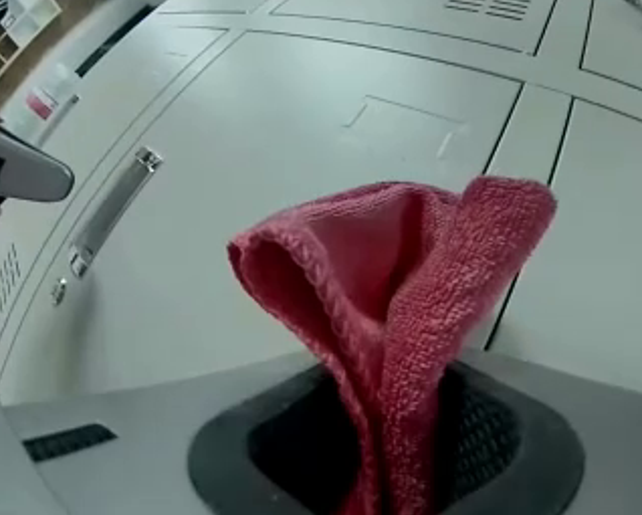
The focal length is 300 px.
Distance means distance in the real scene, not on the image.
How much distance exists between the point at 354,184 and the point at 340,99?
0.214ft

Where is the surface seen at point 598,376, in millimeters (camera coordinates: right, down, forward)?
(99, 51, 85)

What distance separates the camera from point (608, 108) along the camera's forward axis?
0.107 meters

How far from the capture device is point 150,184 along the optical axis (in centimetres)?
20.9

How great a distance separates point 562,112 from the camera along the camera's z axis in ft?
0.383

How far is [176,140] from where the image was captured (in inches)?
8.53

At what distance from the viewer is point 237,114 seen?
0.202 m

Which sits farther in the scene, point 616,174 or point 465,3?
point 465,3

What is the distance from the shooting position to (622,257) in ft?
0.296

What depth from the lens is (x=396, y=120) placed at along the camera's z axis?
153 millimetres

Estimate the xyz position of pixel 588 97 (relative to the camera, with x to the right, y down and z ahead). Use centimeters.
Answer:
(14.8, -8.5, 11.2)

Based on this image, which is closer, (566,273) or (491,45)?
(566,273)

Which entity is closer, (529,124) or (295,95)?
(529,124)

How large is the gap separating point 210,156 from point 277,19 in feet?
0.547

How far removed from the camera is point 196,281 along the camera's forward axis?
16.5 centimetres

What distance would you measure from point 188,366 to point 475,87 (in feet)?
0.702

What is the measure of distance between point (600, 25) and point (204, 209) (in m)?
0.307

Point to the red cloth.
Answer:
[394, 271]
